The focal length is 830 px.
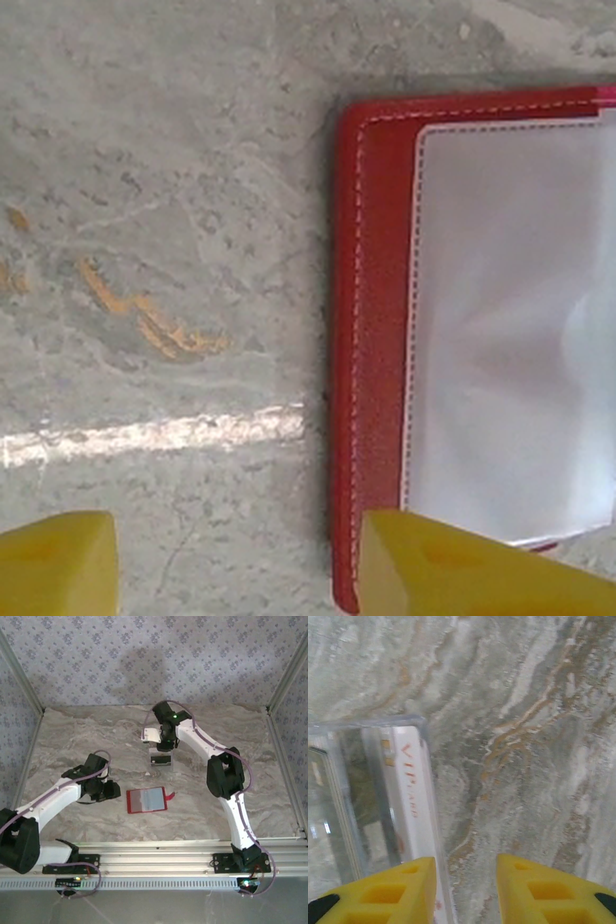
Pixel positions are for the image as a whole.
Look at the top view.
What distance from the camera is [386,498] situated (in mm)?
177

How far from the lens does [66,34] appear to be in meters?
0.124

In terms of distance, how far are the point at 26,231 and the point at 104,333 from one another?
0.023 metres

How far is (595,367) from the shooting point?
7.37 inches

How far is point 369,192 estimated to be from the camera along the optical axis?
0.496ft

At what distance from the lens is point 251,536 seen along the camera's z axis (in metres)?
0.170

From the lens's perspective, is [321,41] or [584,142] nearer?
[321,41]

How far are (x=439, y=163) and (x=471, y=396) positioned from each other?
1.99 inches

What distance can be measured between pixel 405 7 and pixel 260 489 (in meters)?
0.096

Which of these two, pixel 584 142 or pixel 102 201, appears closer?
pixel 102 201

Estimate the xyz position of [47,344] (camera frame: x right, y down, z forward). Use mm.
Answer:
(-44, 6, 139)

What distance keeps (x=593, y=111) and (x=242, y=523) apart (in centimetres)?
10.8

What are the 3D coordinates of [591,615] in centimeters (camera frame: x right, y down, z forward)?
(2.3, 2.5, 7.2)

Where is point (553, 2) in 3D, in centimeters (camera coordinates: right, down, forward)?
(4.8, -6.0, 16.3)

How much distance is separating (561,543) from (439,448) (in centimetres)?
5.2

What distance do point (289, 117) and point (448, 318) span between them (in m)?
0.055

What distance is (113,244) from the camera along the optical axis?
0.138m

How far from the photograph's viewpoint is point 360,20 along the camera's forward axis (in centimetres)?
14.6

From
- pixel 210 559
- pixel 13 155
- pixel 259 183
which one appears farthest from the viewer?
pixel 210 559

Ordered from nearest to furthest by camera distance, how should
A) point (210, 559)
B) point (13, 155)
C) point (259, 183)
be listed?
point (13, 155)
point (259, 183)
point (210, 559)

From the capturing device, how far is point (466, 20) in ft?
0.509

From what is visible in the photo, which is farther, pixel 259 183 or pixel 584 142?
pixel 584 142

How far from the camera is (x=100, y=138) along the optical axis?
132mm
